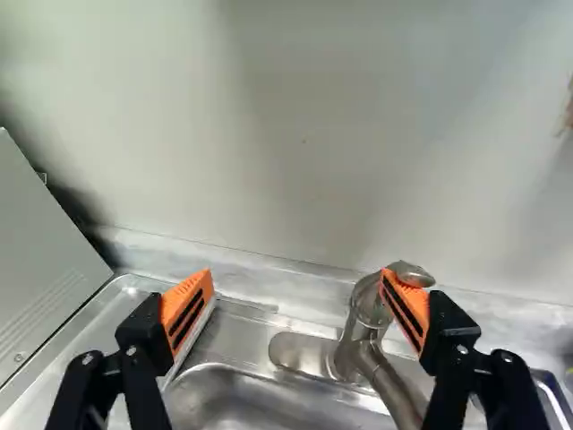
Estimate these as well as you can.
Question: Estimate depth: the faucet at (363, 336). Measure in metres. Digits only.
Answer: 0.238

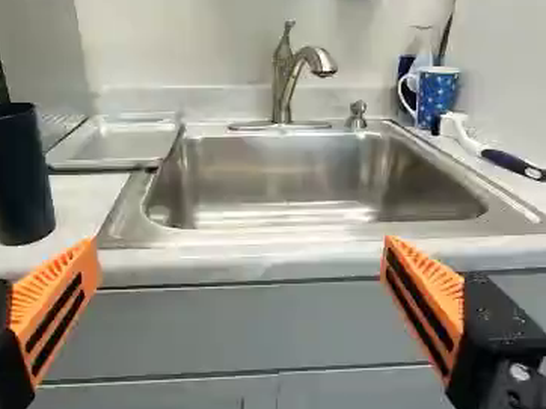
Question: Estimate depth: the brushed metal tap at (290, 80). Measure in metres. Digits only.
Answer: 0.797

